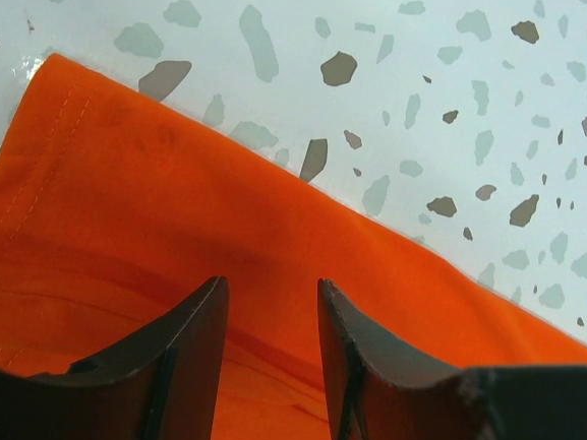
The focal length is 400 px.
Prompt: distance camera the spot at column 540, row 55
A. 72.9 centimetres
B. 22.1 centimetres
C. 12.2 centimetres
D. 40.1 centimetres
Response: B.

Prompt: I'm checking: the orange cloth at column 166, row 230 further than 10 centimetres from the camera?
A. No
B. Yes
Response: B.

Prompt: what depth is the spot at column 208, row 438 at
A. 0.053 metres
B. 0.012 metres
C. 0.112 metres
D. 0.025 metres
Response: C.

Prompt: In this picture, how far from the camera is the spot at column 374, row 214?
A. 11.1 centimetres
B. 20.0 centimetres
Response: B.

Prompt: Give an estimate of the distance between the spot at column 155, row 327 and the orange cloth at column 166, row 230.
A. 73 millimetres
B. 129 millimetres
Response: A.

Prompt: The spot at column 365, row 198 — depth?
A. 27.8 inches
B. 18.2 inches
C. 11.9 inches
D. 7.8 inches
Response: D.

